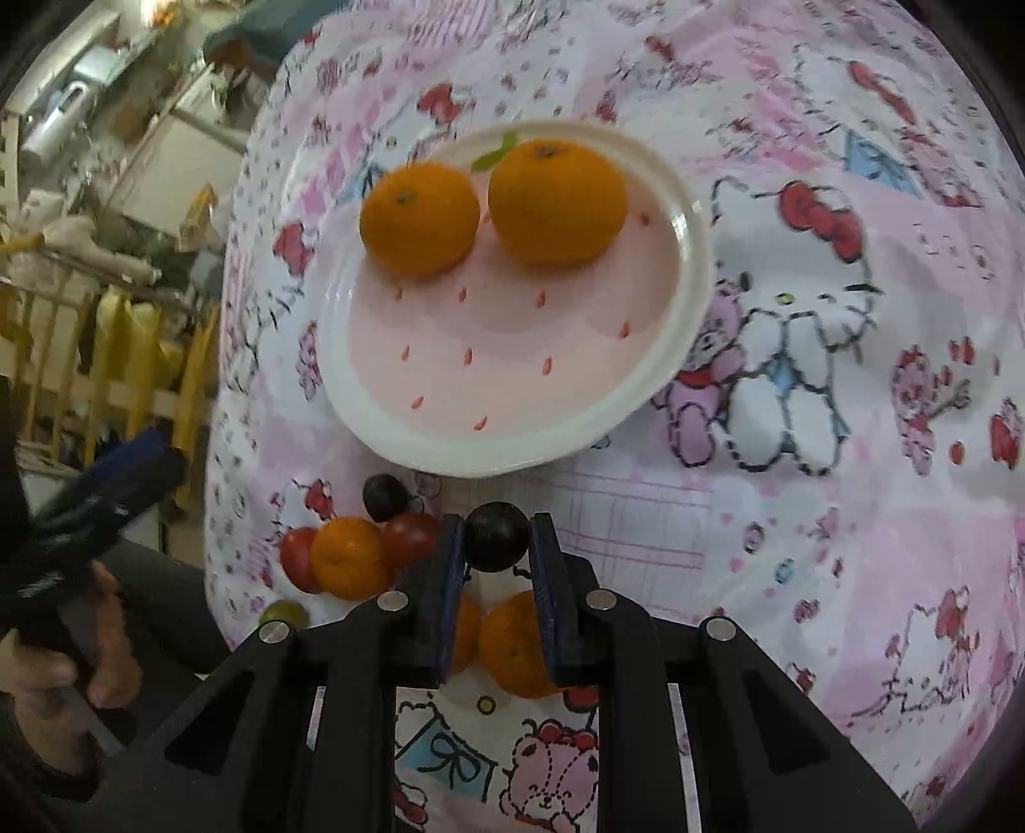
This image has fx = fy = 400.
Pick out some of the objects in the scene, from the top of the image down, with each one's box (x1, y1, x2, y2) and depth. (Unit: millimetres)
- pink strawberry plate: [318, 120, 713, 477]; 182 mm
- red cherry tomato: [382, 513, 440, 575]; 165 mm
- red cherry tomato: [279, 527, 322, 594]; 191 mm
- green round fruit: [258, 600, 310, 630]; 192 mm

